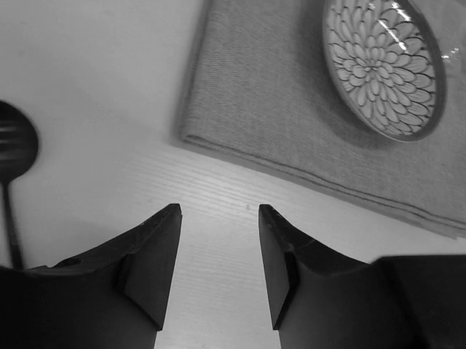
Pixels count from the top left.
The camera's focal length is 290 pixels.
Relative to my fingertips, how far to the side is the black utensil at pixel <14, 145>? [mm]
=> 136 mm left.
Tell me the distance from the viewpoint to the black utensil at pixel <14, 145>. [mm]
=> 182 mm.
